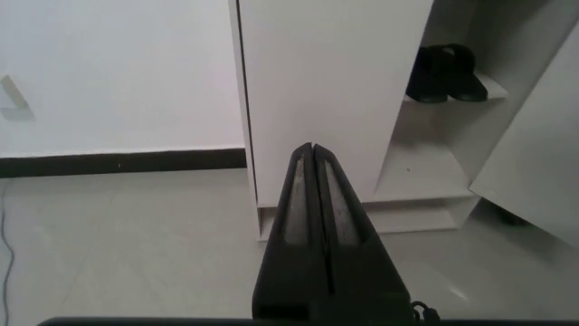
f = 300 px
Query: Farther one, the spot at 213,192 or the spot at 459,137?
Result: The spot at 213,192
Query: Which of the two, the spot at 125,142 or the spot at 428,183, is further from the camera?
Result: The spot at 125,142
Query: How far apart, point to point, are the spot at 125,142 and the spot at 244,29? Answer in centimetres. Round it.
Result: Approx. 59 cm
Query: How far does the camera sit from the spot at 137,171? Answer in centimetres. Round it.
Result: Approx. 86 cm
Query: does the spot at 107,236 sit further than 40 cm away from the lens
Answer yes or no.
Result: Yes
